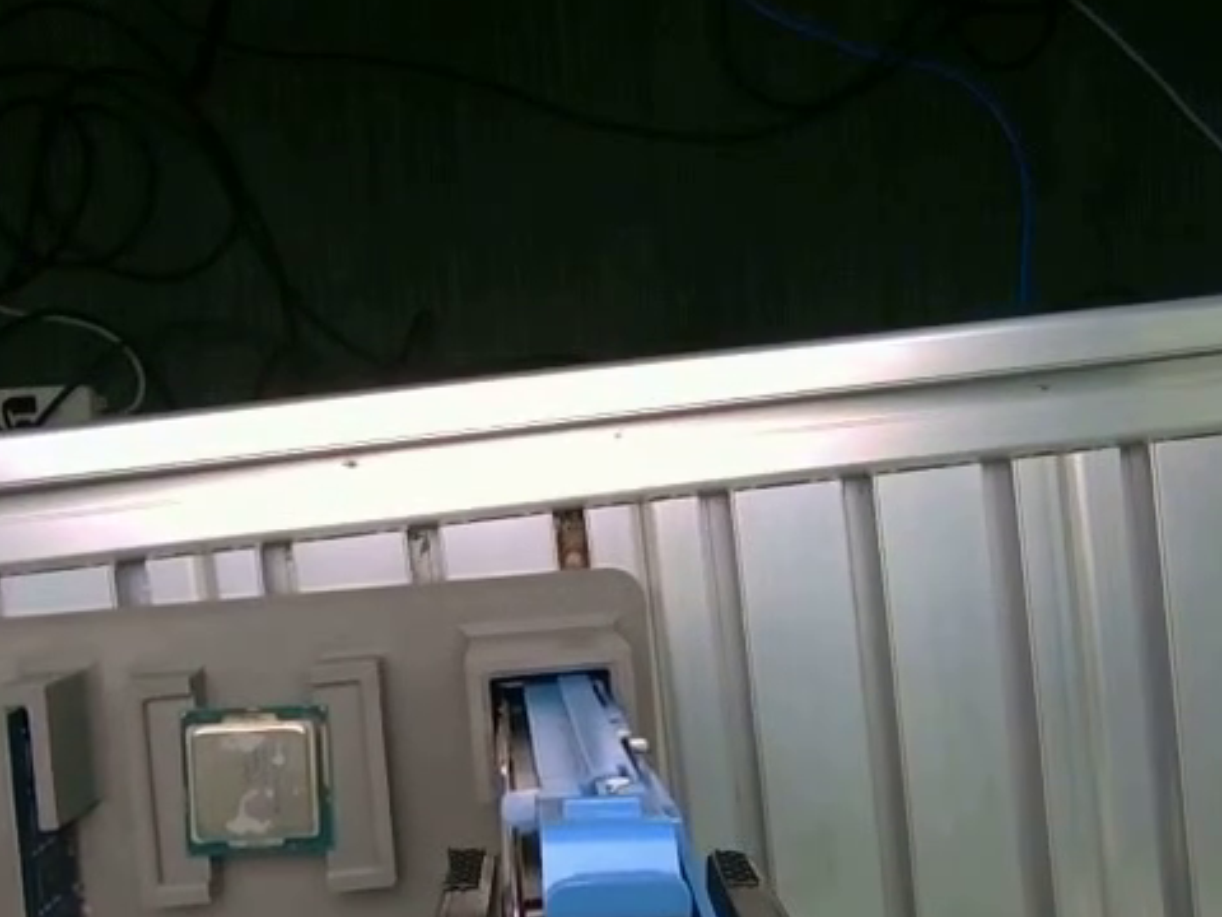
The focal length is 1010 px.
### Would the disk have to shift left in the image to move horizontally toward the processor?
yes

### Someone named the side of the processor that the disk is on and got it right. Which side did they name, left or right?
right

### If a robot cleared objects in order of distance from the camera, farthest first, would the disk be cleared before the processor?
no

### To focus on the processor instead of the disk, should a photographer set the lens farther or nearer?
farther

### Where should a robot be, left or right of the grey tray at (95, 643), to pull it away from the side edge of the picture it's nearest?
right

